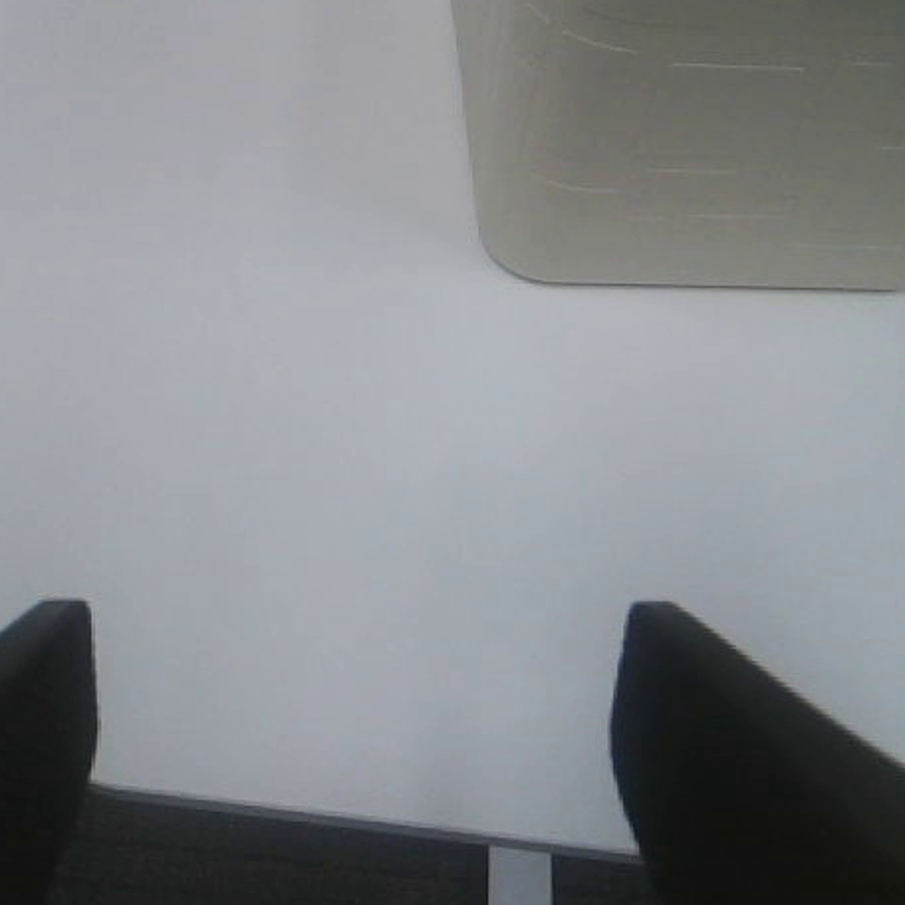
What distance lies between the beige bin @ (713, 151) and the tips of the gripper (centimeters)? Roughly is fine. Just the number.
32
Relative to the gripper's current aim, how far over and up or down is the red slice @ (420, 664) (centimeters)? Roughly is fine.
red slice not found
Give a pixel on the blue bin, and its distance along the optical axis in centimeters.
blue bin not visible
